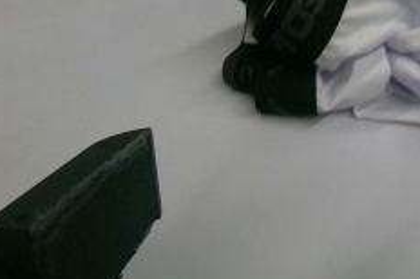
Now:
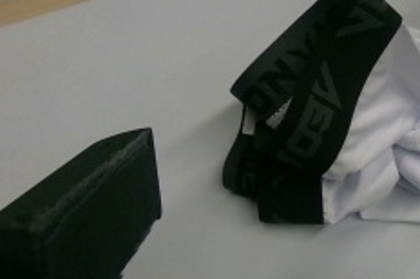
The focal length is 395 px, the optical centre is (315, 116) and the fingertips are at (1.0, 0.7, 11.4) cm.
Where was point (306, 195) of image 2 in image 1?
[300, 84]
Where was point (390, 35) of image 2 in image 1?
out of view
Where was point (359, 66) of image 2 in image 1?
out of view
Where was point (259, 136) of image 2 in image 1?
[257, 32]
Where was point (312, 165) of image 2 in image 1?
[305, 48]
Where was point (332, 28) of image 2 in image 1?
out of view
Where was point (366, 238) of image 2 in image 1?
[359, 134]
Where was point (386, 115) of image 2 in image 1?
[379, 13]
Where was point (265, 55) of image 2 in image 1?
out of view
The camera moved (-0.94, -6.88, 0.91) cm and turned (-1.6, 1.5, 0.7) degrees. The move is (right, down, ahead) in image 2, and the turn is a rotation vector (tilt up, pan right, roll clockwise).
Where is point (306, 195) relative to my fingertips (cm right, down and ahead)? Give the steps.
In image 1: (300, 84)
Lens distortion: small
With the camera's turn undone = (300, 84) rotated by (1.6, -1.5, -0.7) degrees = (289, 73)
Shift in y = 73 - 195 = -122 px
Pixels from centre = 73 - 116 = -43 px
Depth = (focal length · move down - pixels from centre · move ahead) / shift = (395 · (-6.88) - (-43) · 0.91) / (-122) = (-2717.6 - (-39.13)) / (-122) = -2678.47 / (-122) = 22.0 cm
Right of the camera = (x - centre x) · depth / focal length = (306 - 315) · 22.0 / 395 = -0.5 cm
Down from the camera = (y - centre y) · depth / focal length = (195 - 116) · 22.0 / 395 = 4.4 cm
Offset = (right, down, depth) - fingertips = (-0.5, 4.4, 22.0) - (1.0, 0.7, 11.4) = (-1.5, 3.7, 10.6) cm
Between the fingers? no
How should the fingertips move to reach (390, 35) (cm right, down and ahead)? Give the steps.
In image 1: out of view, so can't triangulate
Depth ≈ 21.1 cm
Right of the camera = (x - centre x) · depth / focal length = (390 - 315) · 21.1 / 395 = 4.0 cm
Down from the camera = (y - centre y) · depth / focal length = (35 - 116) · 21.1 / 395 = -4.3 cm
Offset = (right, down, depth) - fingertips = (4.0, -4.3, 21.1) - (1.0, 0.7, 11.4) = (3.0, -5.0, 9.7) cm
Between the fingers? no
